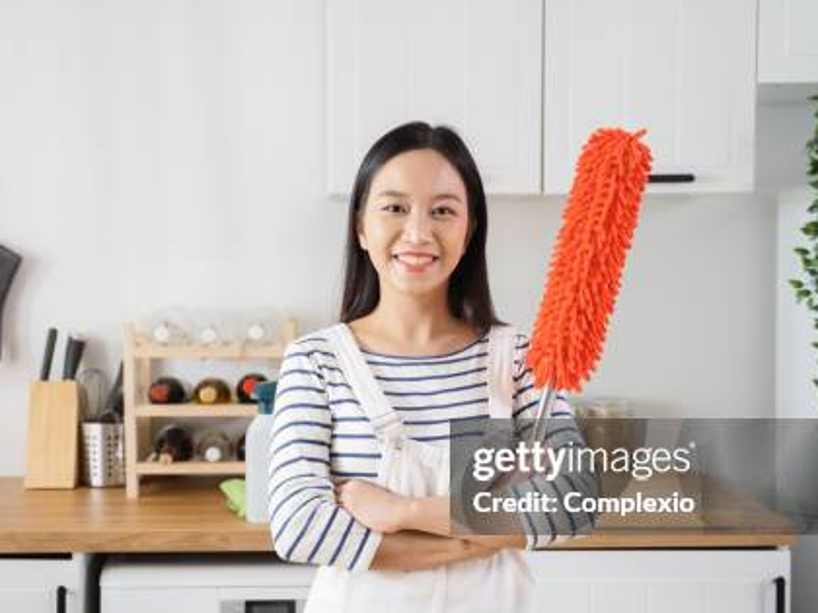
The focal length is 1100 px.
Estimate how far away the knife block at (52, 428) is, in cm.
240.2
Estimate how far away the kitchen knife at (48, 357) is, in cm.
246.3
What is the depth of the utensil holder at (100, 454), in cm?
240.4
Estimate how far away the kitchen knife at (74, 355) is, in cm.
246.3
